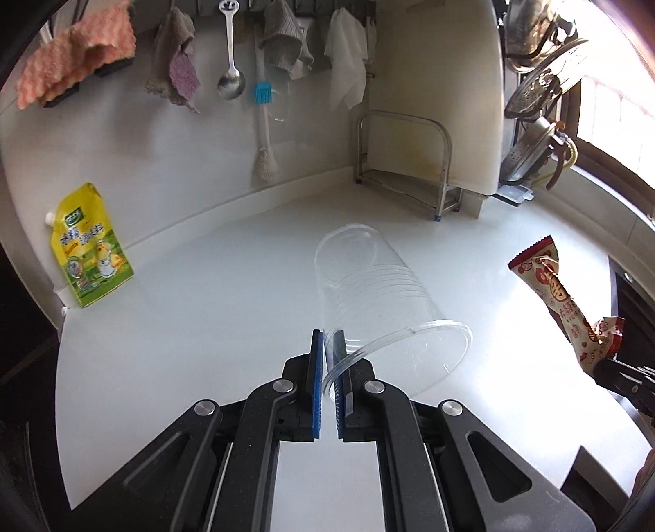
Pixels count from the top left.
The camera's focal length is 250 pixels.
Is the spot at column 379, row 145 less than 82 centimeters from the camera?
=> yep
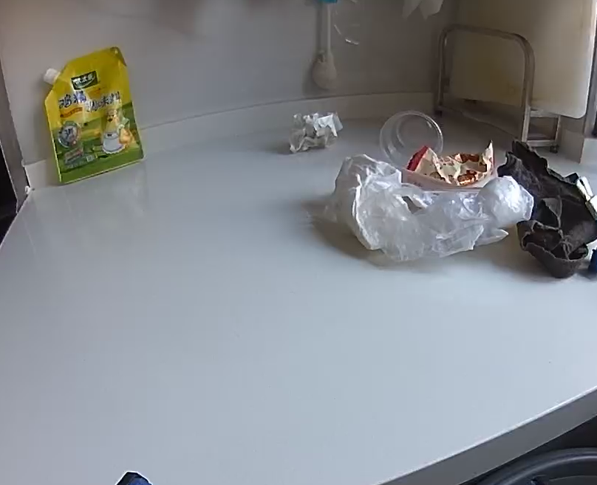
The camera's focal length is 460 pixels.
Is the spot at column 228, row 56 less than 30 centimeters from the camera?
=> nope
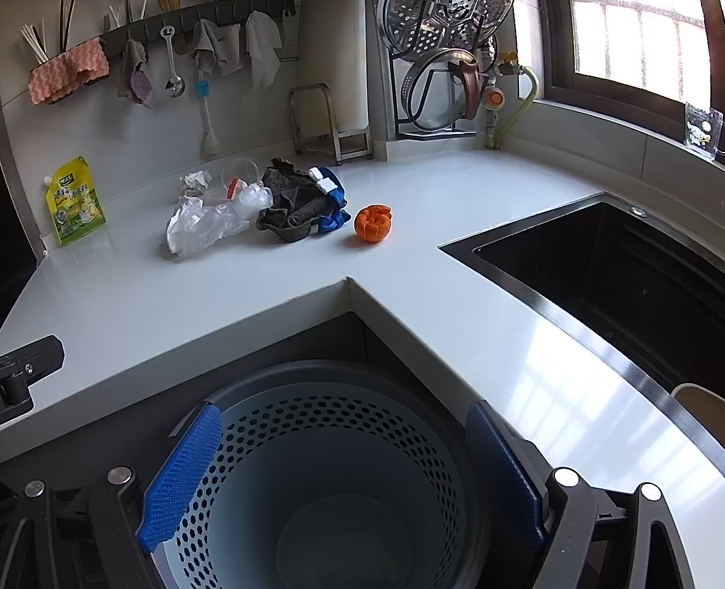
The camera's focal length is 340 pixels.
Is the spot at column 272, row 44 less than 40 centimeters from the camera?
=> nope
